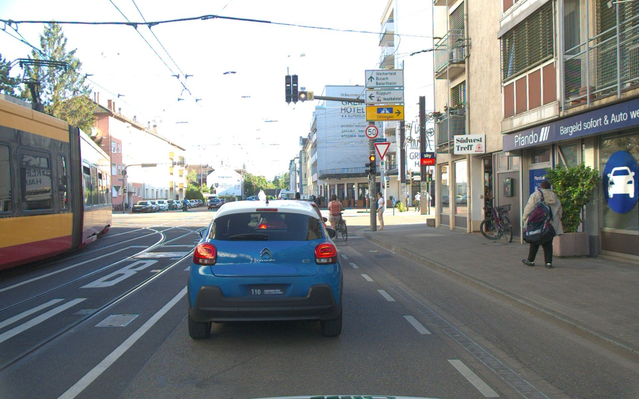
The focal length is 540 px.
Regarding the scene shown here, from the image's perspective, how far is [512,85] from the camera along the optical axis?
14.2 m

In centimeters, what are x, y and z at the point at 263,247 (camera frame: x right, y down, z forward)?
(-64, 51, 556)

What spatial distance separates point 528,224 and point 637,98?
2.80 meters

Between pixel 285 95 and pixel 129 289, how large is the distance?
15125 mm

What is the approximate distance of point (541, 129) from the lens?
12.8 m

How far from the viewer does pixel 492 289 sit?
8.55 metres

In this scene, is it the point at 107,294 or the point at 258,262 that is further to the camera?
the point at 107,294

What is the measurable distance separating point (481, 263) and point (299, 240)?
6.63 m

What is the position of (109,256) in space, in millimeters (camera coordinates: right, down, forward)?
(-5675, 1522, 14151)

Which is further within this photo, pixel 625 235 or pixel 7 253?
pixel 625 235

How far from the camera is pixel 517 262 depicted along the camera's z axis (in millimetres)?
10959

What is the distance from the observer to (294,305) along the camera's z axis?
551cm

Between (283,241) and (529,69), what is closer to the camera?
(283,241)

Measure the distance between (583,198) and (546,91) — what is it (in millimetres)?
2682

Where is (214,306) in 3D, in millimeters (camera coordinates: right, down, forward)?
(-1121, 1062, 5455)

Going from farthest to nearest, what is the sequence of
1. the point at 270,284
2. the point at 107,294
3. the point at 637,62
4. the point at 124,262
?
the point at 124,262 > the point at 637,62 > the point at 107,294 > the point at 270,284

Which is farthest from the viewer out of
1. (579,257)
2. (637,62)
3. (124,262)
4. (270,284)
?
(124,262)

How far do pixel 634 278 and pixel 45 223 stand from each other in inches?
440

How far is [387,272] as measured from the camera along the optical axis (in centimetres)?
1131

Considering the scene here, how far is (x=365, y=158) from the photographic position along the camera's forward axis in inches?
2934

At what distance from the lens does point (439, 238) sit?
17.2 metres

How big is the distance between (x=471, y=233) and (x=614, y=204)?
7606 millimetres

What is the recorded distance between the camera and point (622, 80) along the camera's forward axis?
9564 mm
